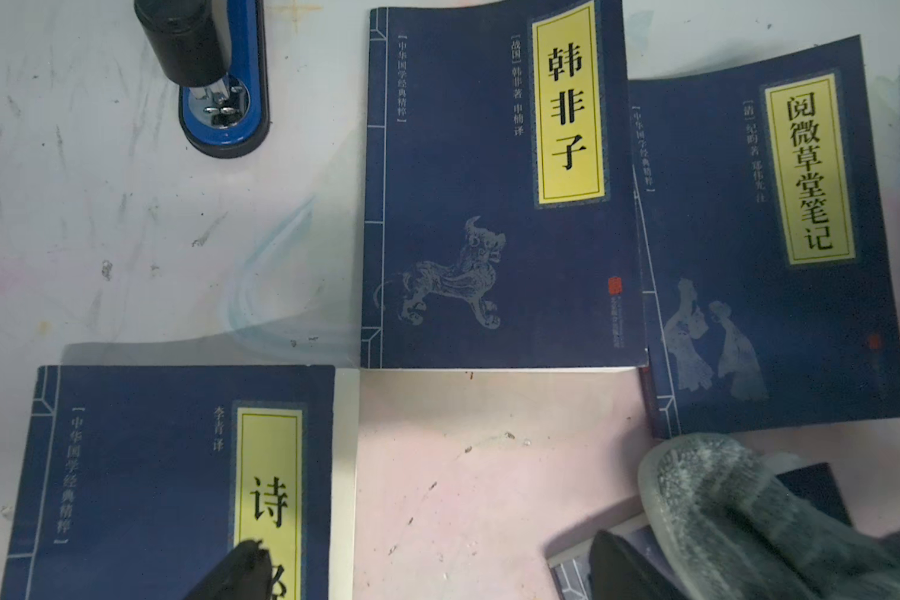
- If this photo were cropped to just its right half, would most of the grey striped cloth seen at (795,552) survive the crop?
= yes
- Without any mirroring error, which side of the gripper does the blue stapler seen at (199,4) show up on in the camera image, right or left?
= left
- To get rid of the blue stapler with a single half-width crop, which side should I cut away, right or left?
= left
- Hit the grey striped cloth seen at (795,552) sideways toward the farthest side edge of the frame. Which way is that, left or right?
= left
